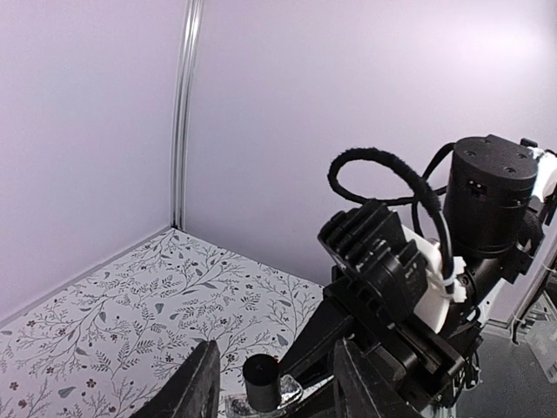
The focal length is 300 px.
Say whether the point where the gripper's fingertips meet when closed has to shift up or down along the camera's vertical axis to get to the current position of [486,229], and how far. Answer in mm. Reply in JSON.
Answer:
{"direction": "up", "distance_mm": 37}

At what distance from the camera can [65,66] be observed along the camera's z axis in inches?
16.50

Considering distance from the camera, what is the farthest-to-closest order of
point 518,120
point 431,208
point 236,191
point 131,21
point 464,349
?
point 236,191, point 131,21, point 518,120, point 464,349, point 431,208

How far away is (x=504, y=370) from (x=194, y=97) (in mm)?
1021

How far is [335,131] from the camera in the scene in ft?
2.079

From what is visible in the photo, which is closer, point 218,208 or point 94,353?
point 94,353

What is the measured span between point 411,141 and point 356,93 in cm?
15.5

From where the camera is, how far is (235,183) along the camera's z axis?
773mm

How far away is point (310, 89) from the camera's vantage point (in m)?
0.626

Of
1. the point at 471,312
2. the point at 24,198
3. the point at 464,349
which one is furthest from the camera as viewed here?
the point at 24,198

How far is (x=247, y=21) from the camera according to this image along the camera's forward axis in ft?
2.059

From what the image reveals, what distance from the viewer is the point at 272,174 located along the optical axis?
2.376ft

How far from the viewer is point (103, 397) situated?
329 millimetres

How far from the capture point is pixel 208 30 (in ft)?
2.209

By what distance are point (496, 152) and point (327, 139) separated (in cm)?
51.4

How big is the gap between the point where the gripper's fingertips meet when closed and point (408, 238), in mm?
63

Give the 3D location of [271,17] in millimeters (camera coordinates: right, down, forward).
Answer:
(-11, -440, 605)

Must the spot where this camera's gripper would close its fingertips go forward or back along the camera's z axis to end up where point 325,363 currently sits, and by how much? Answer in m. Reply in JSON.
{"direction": "forward", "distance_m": 0.057}

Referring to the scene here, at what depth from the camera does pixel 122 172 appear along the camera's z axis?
64.4 centimetres

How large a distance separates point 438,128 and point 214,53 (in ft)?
1.859

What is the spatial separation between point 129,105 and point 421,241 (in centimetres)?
68.1

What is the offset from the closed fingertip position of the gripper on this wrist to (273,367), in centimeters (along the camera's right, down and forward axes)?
(-0.1, 1.1, 0.9)

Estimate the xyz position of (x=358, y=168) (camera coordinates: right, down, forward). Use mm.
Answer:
(181, -80, 633)

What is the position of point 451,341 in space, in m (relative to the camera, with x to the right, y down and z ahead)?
(0.292, 0.228, 0.398)

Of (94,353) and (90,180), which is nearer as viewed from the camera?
(94,353)

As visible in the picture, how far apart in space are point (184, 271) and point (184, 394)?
0.640m

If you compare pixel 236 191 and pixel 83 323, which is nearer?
pixel 83 323
